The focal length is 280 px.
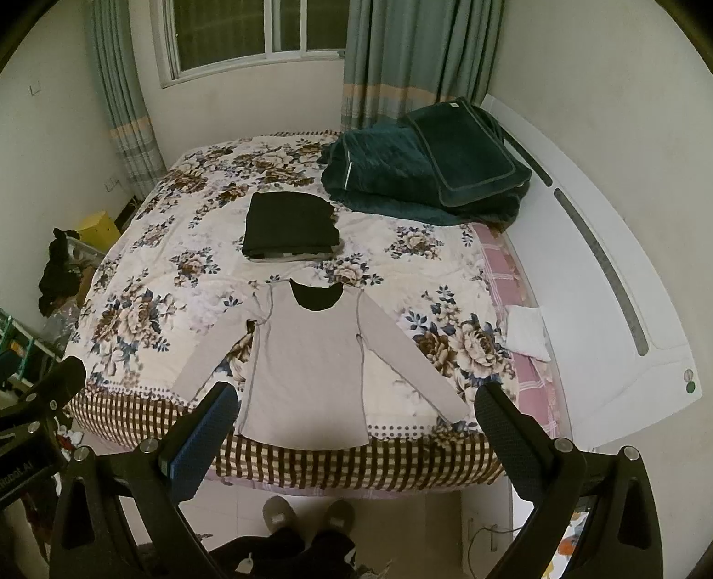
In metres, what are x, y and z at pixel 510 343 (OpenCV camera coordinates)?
(0.445, 0.151, 0.727)

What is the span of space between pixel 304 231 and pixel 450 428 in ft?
2.301

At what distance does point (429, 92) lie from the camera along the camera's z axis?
4.589 feet

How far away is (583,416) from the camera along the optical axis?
54.6cm

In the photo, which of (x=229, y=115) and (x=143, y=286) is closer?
(x=143, y=286)

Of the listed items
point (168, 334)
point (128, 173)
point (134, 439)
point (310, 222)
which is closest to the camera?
point (134, 439)

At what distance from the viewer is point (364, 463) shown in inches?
21.41

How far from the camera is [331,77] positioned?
57.92 inches

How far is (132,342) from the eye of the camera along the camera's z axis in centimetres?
67.7

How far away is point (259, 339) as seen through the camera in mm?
707

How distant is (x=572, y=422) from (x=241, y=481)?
912 millimetres

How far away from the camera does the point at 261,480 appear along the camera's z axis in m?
0.535

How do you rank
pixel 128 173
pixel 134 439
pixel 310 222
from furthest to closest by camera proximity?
pixel 128 173 > pixel 310 222 > pixel 134 439

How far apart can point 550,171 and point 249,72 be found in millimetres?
1864

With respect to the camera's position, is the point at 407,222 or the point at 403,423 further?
the point at 407,222

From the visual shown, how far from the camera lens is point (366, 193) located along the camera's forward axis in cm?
102.9

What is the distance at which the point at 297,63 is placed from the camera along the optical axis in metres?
1.384

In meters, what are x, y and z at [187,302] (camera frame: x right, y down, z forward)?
(-0.524, 0.036, 0.769)

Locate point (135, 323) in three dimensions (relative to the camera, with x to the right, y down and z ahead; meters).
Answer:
(-0.719, 0.103, 0.716)

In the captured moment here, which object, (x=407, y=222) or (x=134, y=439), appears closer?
(x=134, y=439)

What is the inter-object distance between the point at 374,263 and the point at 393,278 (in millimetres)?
82

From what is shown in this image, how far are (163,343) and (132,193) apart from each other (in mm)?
1746

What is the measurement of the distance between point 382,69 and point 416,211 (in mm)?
1104
